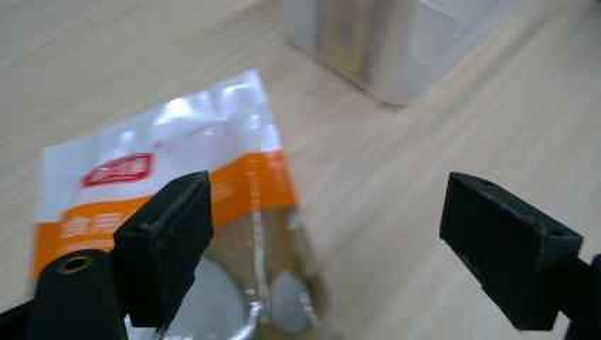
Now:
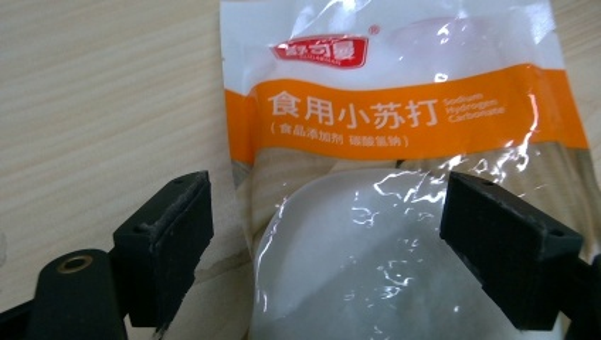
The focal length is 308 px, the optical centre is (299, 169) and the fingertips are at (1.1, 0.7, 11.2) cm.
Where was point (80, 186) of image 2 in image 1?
out of view
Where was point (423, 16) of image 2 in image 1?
[191, 127]
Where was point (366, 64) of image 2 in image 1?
[153, 173]
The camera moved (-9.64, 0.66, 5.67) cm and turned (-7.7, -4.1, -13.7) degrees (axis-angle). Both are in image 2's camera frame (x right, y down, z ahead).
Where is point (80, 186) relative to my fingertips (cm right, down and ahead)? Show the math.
Match in image 1: out of view, so can't triangulate
Depth by eye ~ 12.6 cm
Right of the camera = (x - centre x) * depth / focal length = (80 - 299) * 12.6 / 308 = -9.0 cm
Down from the camera = (y - centre y) * depth / focal length = (186 - 169) * 12.6 / 308 = 0.7 cm
From the fingertips = (right, down, depth) - fingertips = (-9.0, 0.7, 12.6) - (1.1, 0.7, 11.2) = (-10.1, 0.0, 1.4) cm
Between the fingers? no
